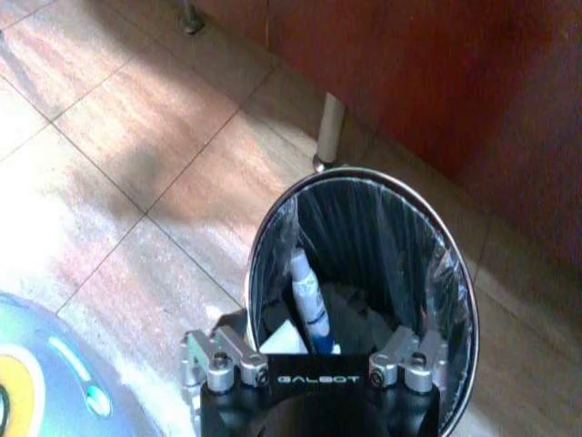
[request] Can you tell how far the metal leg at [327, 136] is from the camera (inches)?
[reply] approx. 24.6 inches
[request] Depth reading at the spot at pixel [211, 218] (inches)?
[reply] approx. 24.7 inches
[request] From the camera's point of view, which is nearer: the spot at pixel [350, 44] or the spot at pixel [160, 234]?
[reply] the spot at pixel [350, 44]
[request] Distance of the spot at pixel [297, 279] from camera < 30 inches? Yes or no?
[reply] yes
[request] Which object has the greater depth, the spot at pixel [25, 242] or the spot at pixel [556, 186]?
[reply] the spot at pixel [25, 242]
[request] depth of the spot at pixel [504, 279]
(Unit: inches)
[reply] approx. 24.4 inches
